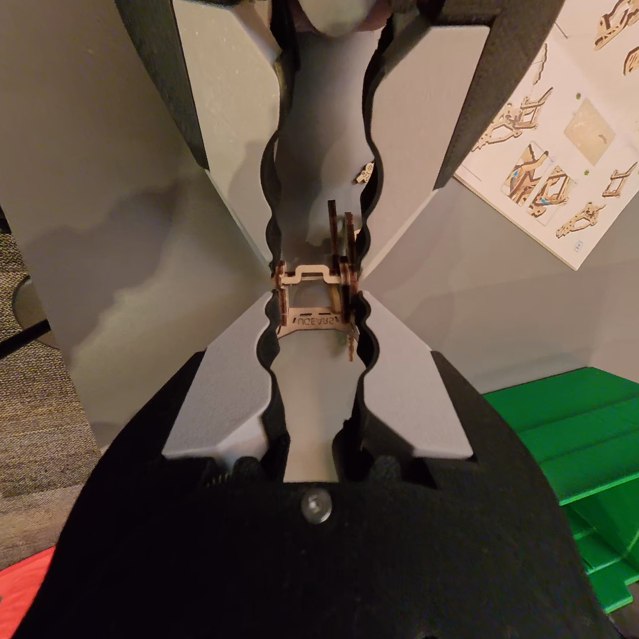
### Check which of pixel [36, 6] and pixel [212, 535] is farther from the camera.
Pixel [36, 6] is further.

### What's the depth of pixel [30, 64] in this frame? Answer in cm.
I'd say 11.3 centimeters.

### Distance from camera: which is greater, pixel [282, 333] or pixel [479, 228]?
Probably pixel [479, 228].

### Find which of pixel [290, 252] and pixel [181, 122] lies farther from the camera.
Pixel [290, 252] sits farther back.

